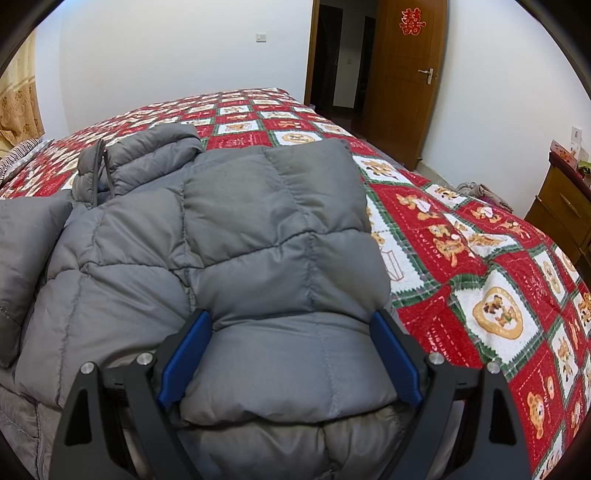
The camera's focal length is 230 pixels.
Work out whether the spot at (328, 366) or the brown wooden door at (402, 81) is the more distant one.
Answer: the brown wooden door at (402, 81)
Could you estimate how far the spot at (238, 290) is from the camera?
Answer: 4.2 inches
how far away is the spot at (349, 105) from the camera in this shot
Answer: 134.1 inches
What distance separates the spot at (328, 366) from the brown wooden door at (402, 81)?
Answer: 94.8 inches
I need to know: is the spot at (115, 278) nearer the camera than the spot at (123, 348) is? (Y/N)
Answer: N
How much distance lies between the spot at (123, 348) and the spot at (238, 290), point to point?
Answer: 2.7 inches
Let me know the depth of the spot at (462, 132).
Answer: 46.2 inches
